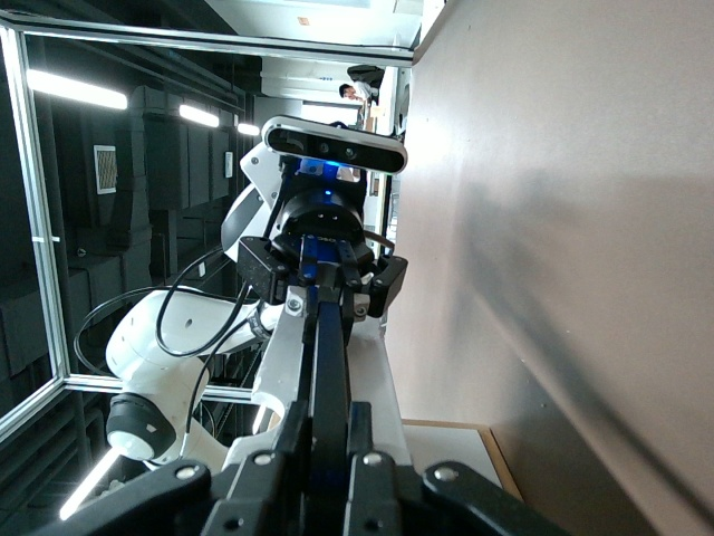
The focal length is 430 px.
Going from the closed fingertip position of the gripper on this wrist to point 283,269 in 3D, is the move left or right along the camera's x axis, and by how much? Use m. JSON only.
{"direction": "left", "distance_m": 0.036}

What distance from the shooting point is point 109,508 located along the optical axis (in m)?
0.097

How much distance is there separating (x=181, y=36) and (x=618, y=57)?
4.081 ft

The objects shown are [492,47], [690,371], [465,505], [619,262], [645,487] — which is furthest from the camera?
[492,47]

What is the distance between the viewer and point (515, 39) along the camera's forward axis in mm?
424

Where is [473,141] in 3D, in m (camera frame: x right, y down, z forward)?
(0.146, -0.165, 0.552)

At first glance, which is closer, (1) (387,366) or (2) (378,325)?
(1) (387,366)

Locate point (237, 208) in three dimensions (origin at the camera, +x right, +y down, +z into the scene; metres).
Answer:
(-0.129, -0.065, 0.454)

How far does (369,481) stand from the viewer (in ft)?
0.353

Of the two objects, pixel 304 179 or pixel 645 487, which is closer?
pixel 645 487

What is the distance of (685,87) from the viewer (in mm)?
197

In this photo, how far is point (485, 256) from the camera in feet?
1.542

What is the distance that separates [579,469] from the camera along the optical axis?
0.847ft

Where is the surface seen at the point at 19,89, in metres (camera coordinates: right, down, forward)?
(-0.974, -0.515, 1.225)

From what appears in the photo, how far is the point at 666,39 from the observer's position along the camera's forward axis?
0.212 m

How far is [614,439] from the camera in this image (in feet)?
0.749

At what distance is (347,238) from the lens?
0.311 metres

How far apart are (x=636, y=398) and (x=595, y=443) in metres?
0.047

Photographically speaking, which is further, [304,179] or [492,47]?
[492,47]

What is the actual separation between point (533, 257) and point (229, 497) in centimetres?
30.8

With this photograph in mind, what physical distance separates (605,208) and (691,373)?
0.108 meters

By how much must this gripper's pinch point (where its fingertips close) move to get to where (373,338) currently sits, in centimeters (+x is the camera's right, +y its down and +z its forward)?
(1.8, -2.0, 8.3)

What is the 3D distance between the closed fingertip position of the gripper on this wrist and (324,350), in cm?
3.5

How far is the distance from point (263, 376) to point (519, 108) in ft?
1.125

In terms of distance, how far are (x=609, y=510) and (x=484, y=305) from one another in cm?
25.1

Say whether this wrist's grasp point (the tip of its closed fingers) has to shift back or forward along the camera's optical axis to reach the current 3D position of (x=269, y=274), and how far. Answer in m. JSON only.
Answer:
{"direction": "forward", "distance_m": 0.101}

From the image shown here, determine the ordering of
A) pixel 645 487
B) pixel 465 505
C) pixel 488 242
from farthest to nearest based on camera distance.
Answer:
pixel 488 242
pixel 645 487
pixel 465 505
